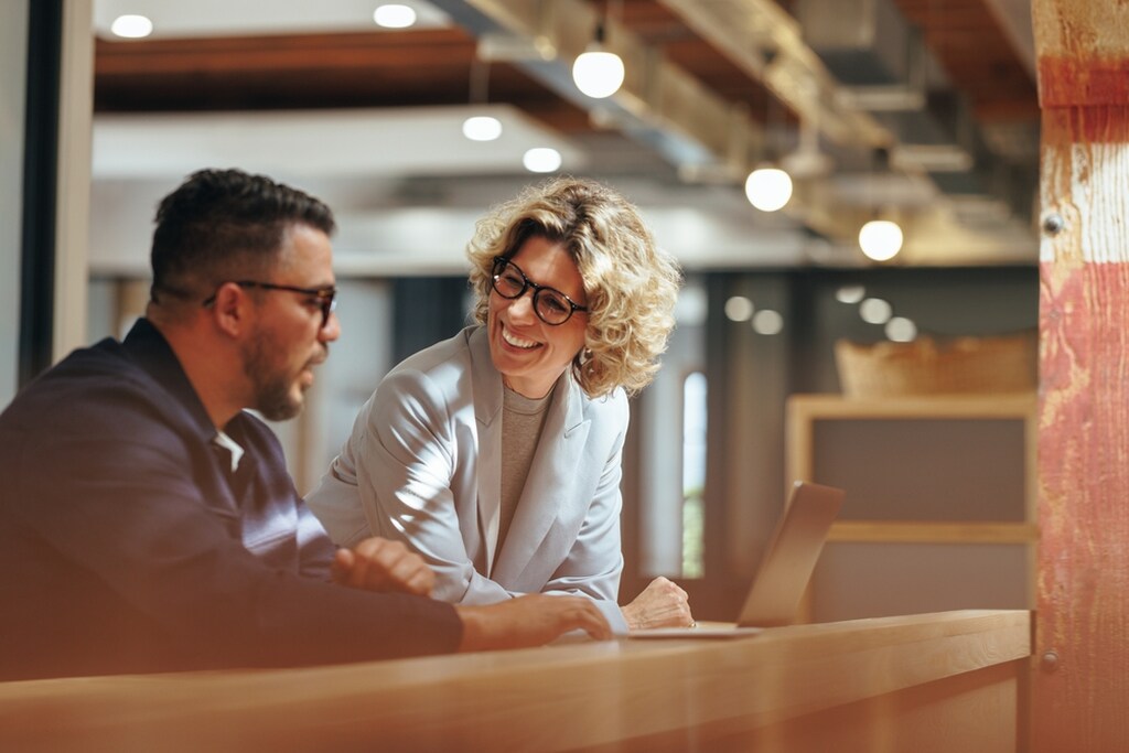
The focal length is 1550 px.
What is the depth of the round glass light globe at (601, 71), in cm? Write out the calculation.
Opposite edges: (572, 74), (624, 74)
Real size ≈ 17.7 cm
Apparent size = 624 - 572 = 52 px
Depth = focal length · real size / apparent size = 1550 · 17.7 / 52 = 527.6 cm
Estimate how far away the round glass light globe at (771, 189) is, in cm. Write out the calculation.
Opposite edges: (744, 189), (793, 189)
Real size ≈ 20.8 cm
Apparent size = 793 - 744 = 49 px
Depth = focal length · real size / apparent size = 1550 · 20.8 / 49 = 658.0 cm
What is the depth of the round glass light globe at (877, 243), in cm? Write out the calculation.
Opposite edges: (857, 239), (903, 239)
Real size ≈ 22.0 cm
Apparent size = 903 - 857 = 46 px
Depth = focal length · real size / apparent size = 1550 · 22.0 / 46 = 741.3 cm
